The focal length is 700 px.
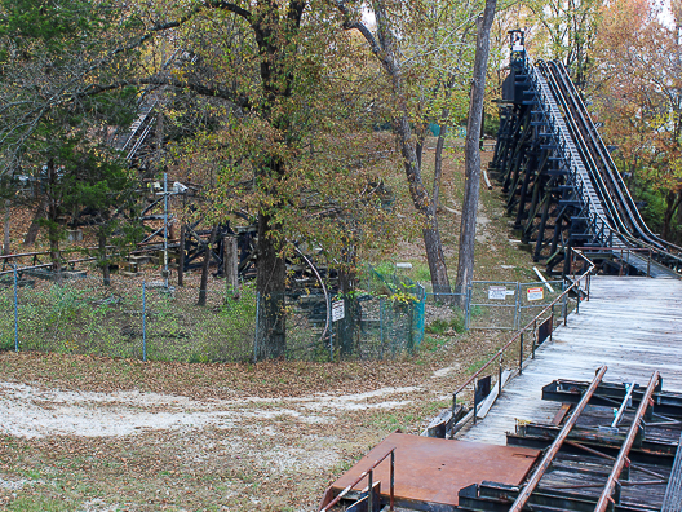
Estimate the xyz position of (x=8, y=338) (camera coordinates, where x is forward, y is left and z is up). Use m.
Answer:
(18.20, 8.75, -2.16)

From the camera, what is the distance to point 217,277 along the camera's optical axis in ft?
99.4

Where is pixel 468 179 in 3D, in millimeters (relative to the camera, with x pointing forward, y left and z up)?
(26731, -4817, 2914)

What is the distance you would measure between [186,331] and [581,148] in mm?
21242

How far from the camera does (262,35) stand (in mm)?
17000

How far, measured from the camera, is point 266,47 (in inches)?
661

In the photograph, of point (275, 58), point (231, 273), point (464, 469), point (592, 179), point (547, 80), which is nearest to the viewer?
point (464, 469)

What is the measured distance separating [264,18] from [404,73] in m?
4.72

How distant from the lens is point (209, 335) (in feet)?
61.4

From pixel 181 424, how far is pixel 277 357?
214 inches

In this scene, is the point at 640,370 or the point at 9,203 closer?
the point at 640,370

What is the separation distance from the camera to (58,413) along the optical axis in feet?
45.4

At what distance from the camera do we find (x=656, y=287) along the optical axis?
20.5 meters

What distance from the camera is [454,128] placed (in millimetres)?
37764

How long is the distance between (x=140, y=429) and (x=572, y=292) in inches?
520

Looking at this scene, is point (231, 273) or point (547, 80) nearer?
point (231, 273)

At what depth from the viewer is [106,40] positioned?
1694 cm

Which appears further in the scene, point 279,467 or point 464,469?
point 279,467

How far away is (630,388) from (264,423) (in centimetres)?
706

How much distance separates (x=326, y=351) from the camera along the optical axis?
1957 centimetres

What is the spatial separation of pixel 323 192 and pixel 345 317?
13.4 ft

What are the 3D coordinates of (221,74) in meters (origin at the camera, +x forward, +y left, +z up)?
(17.36, 2.97, 4.51)

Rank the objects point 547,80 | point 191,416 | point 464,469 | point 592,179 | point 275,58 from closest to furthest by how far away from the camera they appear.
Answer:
point 464,469 → point 191,416 → point 275,58 → point 592,179 → point 547,80
